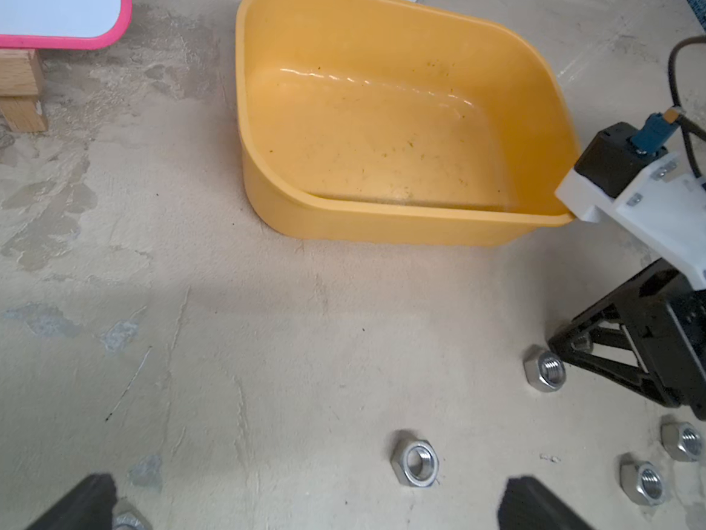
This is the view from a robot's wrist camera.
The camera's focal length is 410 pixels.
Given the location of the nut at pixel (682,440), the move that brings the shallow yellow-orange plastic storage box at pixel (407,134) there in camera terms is 189 millimeters right, 217 millimeters down and 39 millimeters back.
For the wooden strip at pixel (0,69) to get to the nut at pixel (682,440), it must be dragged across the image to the right.
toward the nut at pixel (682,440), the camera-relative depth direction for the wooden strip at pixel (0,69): farther
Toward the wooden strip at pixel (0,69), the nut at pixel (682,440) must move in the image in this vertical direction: up.
